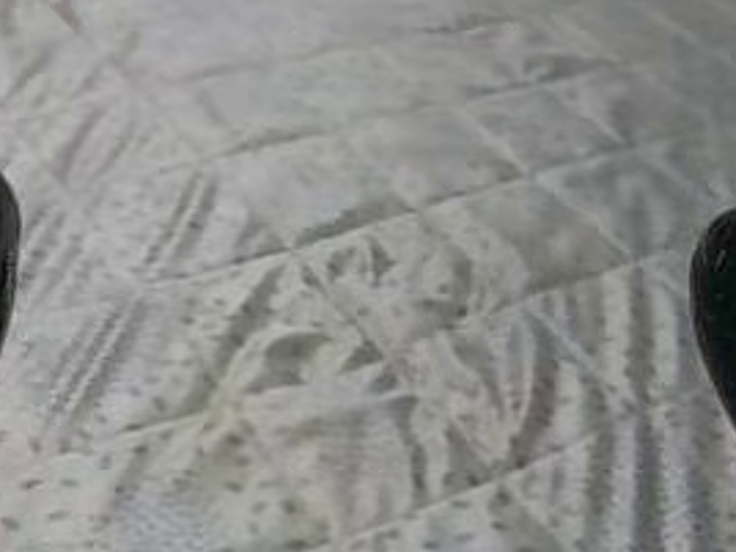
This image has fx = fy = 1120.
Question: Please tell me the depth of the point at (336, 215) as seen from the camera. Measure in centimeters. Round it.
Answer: Approximately 70 cm

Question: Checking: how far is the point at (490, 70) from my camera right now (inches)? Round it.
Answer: Approximately 34 in

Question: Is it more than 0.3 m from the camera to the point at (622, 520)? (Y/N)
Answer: Y

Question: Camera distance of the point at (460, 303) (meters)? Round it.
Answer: Approximately 0.65 m

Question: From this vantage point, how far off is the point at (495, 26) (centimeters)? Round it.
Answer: Approximately 92 cm

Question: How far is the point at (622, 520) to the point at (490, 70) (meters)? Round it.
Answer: Approximately 0.41 m

